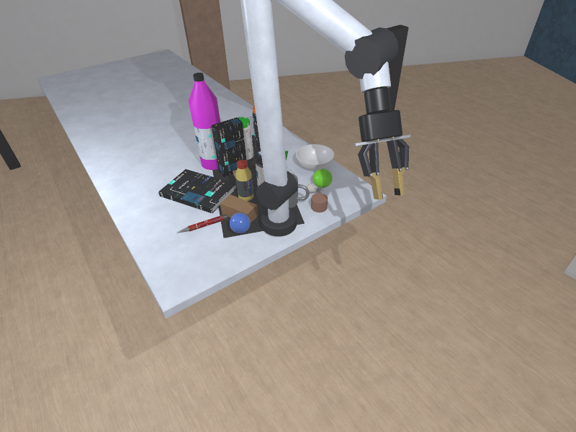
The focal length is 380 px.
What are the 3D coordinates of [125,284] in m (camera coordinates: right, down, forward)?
(-0.729, 0.309, 1.710)

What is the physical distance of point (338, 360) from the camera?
4.648ft

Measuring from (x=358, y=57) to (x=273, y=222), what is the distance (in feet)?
1.58

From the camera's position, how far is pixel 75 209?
2.12m

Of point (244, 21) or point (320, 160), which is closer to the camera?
point (244, 21)

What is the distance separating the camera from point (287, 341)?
1.48 meters

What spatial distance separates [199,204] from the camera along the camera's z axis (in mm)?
1136

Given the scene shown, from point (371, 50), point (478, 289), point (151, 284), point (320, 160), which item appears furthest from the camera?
point (478, 289)

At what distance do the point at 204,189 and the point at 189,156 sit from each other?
9.65 inches

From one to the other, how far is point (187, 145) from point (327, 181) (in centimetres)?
58.5

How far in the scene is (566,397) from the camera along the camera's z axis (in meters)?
1.30

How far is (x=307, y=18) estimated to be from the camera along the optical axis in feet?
2.33

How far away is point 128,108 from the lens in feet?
5.53

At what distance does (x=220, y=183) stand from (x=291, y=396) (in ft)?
2.53

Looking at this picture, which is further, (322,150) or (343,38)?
(322,150)

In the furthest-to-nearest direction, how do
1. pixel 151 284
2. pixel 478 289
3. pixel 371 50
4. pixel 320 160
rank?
1. pixel 478 289
2. pixel 320 160
3. pixel 151 284
4. pixel 371 50

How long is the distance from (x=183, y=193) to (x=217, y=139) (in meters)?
0.20

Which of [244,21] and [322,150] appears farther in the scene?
[322,150]

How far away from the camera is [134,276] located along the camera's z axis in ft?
5.72

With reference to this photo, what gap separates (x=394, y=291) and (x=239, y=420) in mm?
811

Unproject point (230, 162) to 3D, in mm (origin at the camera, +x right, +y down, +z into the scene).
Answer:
(-188, -176, 1251)

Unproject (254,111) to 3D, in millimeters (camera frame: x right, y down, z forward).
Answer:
(-115, -359, 1305)

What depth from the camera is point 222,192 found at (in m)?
1.18
